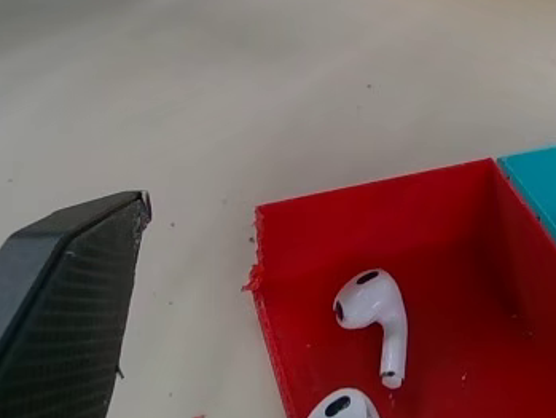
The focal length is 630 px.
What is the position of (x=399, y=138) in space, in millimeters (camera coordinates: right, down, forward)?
(48, -28, 246)

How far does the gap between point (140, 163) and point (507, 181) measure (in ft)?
0.44

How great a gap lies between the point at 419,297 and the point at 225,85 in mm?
128

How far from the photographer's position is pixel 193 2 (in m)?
0.32

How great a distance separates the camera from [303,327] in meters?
0.20

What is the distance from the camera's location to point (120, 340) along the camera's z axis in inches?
3.72

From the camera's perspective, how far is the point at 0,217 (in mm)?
229

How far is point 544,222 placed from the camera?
0.589ft

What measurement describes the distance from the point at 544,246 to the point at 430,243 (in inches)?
1.74

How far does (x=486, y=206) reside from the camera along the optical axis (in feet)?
0.67

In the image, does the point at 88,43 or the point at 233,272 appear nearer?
the point at 233,272

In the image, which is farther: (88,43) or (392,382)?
(88,43)

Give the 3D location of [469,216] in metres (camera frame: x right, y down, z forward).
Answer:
(0.064, 0.002, 0.206)

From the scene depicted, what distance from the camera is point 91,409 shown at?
0.08 meters

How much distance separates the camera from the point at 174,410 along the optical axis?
0.592ft

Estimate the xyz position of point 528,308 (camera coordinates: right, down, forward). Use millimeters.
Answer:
(78, 31, 192)

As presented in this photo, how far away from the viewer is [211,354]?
0.624ft

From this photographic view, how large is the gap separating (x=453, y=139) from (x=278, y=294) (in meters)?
0.10

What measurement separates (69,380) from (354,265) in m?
0.14

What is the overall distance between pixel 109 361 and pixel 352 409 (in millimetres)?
96

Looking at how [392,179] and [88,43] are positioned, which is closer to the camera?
[392,179]
